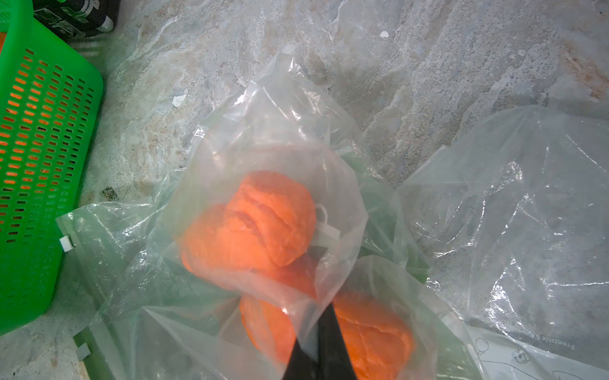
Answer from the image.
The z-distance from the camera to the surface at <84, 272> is 265 mm.
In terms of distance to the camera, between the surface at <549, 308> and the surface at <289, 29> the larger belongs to the surface at <289, 29>.
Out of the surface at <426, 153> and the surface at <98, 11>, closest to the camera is the surface at <426, 153>.
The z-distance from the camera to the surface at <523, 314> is 165 mm.
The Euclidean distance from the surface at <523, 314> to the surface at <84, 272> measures 431 mm.
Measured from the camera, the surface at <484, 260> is 176 mm away.
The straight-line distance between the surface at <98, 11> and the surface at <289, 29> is 251 mm.
